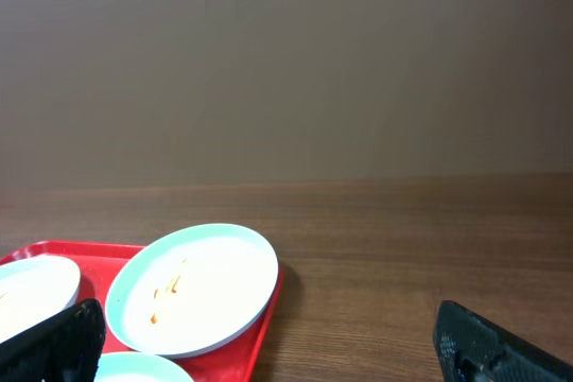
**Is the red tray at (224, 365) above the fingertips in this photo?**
No.

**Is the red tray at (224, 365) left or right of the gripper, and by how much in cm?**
4.0 cm left.

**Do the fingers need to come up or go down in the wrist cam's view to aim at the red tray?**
Down.

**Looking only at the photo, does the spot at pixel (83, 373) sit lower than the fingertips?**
Yes.

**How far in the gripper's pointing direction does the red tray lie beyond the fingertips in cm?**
~13.3 cm.

